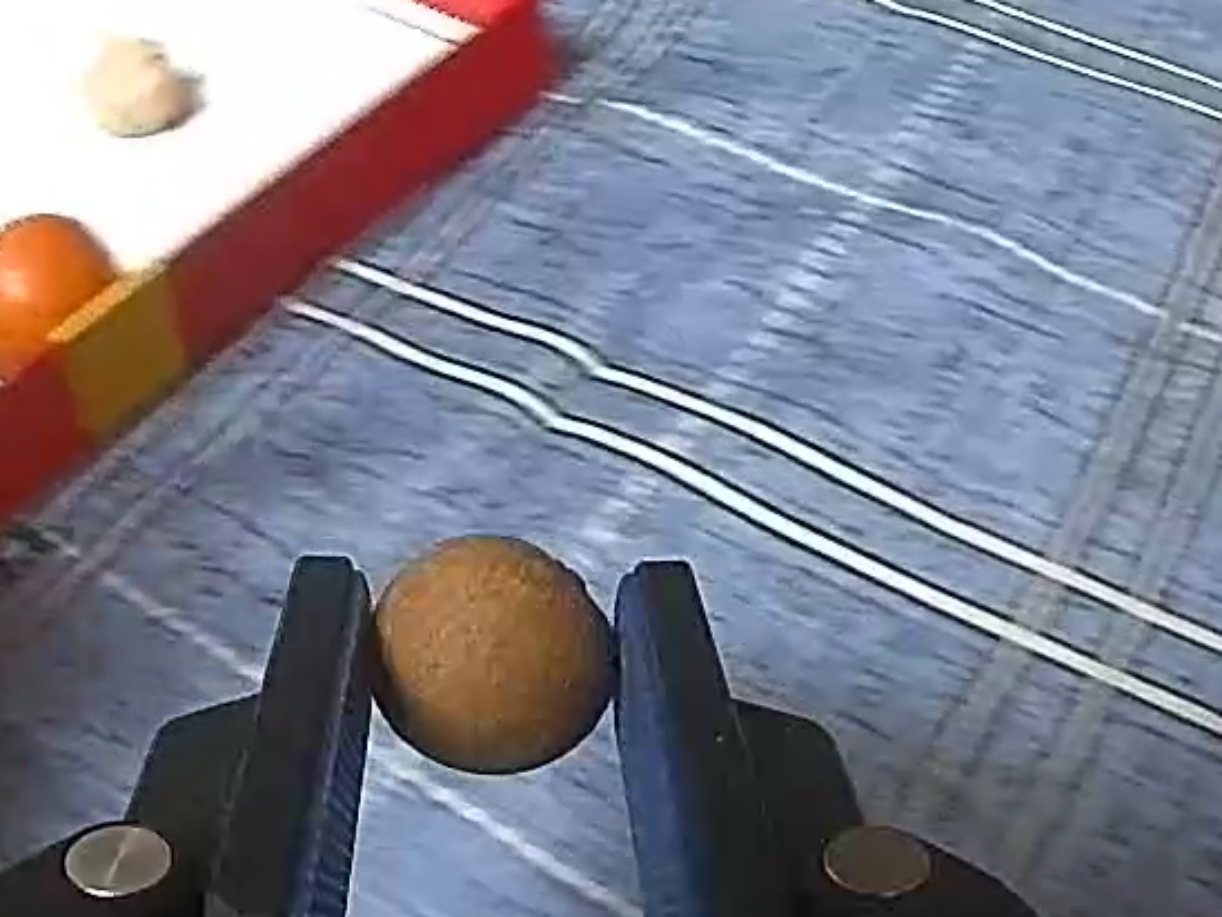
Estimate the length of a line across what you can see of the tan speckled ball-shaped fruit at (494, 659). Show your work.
Real size ≈ 2.0 cm
Edges: (494, 537), (494, 775)
Apparent size = 775 − 537 = 238 px
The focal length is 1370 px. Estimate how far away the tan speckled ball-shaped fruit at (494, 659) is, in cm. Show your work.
Distance from the camera = focal length × real size / apparent size = 1370 × 2.0 / 238 = 11.5 cm
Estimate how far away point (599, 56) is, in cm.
32.4
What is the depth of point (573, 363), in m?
0.252
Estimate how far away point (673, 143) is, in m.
0.297
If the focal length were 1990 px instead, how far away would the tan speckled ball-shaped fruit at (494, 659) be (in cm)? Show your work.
Distance from the camera = focal length × real size / apparent size = 1990 × 2.0 / 238 = 16.7 cm
